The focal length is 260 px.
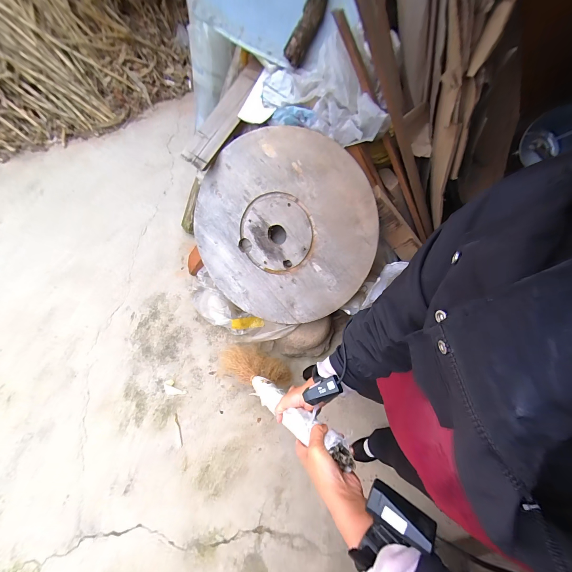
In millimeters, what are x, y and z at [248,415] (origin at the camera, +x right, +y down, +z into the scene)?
(-174, 601, 1193)

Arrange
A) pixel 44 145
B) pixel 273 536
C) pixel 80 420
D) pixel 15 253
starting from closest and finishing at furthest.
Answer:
pixel 273 536 → pixel 80 420 → pixel 15 253 → pixel 44 145

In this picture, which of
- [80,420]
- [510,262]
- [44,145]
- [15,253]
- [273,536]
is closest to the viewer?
[510,262]

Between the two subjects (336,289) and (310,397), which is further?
(336,289)

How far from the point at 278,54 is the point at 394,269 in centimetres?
91.8

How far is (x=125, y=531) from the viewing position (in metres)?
1.022

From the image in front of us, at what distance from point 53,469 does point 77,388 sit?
0.323 metres

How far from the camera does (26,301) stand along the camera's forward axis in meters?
1.536

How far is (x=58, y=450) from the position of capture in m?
1.134

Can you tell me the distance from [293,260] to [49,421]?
4.406 feet

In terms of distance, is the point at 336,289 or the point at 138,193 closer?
the point at 336,289

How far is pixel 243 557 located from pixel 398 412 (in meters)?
0.912

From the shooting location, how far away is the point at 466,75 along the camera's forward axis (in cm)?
63.5

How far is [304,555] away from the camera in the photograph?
0.988 meters

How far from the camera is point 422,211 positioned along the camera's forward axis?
119.7 centimetres

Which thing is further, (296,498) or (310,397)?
(296,498)

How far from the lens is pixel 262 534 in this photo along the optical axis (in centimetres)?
100.1

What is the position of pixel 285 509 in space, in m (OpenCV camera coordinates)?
(-0.001, 0.908, 1.044)

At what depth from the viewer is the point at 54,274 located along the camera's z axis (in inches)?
65.64

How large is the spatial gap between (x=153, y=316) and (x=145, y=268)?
12.02 inches

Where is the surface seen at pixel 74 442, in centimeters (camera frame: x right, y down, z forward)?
(-94.1, 69.6, 114.2)

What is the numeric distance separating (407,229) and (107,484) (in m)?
1.633

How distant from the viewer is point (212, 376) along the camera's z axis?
127.2 centimetres
